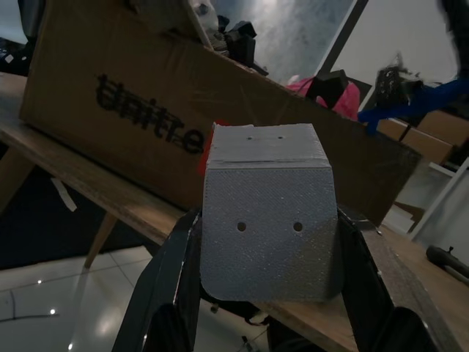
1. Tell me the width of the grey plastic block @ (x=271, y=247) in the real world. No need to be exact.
Around 0.04 m
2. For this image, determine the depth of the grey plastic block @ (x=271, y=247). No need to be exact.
Around 0.09 m
